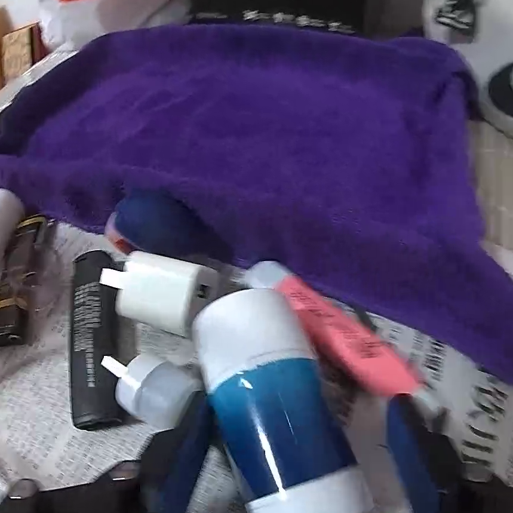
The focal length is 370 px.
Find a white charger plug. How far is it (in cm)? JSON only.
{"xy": [163, 291], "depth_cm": 12.1}
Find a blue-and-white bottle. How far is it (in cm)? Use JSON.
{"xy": [282, 414], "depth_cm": 9.5}
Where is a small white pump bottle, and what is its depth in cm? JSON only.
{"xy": [151, 387], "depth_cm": 10.9}
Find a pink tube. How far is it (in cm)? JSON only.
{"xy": [342, 336], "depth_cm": 13.0}
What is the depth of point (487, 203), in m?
0.190
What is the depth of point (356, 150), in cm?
19.7
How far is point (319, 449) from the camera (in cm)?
9.1
